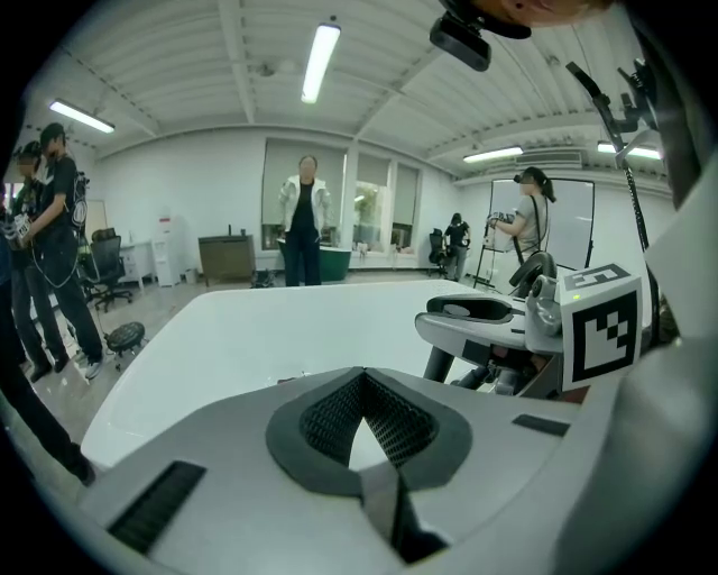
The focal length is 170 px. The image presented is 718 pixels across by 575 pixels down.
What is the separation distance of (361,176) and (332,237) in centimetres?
137.9

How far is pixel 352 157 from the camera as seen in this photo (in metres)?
2.84

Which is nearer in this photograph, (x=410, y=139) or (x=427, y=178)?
(x=410, y=139)

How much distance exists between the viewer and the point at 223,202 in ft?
7.40

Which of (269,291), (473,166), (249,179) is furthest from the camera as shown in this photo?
(473,166)

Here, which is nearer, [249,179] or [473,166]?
[249,179]

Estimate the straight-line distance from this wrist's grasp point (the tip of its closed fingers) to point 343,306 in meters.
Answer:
0.61

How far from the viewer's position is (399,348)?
0.86 meters

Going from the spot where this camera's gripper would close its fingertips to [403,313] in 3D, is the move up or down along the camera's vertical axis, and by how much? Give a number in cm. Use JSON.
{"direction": "down", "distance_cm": 9.2}

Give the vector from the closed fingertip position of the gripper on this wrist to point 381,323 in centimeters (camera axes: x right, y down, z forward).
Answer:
(10.1, 13.1, 68.9)

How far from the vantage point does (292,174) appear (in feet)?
8.64

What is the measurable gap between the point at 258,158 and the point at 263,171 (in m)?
0.25

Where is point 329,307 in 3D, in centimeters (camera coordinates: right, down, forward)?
(-12.3, 8.9, 69.0)

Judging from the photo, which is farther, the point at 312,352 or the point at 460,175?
the point at 460,175

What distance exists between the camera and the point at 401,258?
3.97 m

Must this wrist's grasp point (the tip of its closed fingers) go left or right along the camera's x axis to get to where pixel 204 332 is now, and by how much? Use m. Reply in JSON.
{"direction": "left", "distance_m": 0.499}

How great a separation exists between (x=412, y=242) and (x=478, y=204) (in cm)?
206.1

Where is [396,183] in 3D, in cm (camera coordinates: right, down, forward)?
(82.6, -225.6, 338.9)

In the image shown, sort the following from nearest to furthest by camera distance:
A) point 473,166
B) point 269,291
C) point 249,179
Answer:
1. point 269,291
2. point 249,179
3. point 473,166

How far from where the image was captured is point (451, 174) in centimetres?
377.6

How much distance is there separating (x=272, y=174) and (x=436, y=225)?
3.89 meters

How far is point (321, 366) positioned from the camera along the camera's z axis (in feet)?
2.43

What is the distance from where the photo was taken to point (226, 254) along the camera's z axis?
2.09 metres

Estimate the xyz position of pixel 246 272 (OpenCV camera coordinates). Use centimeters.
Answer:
(-172.2, -20.2, 231.5)

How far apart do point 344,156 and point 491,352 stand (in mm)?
3786

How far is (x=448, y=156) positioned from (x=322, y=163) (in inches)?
108.16

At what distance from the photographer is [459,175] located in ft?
11.62
